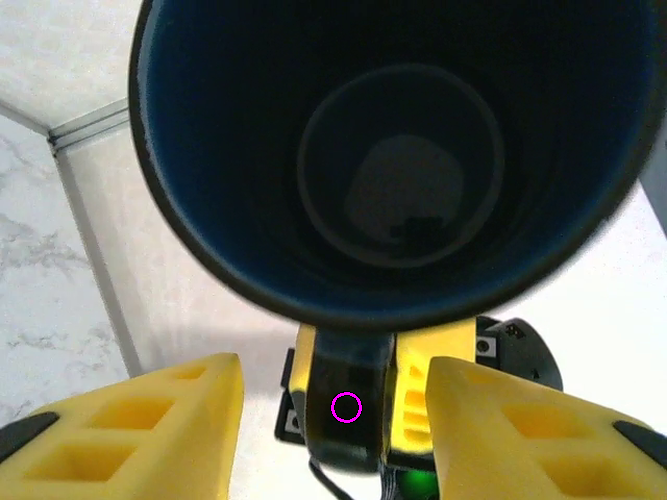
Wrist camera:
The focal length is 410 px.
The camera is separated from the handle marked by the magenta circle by 74 millimeters.
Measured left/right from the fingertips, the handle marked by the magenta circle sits 2 millimeters right.
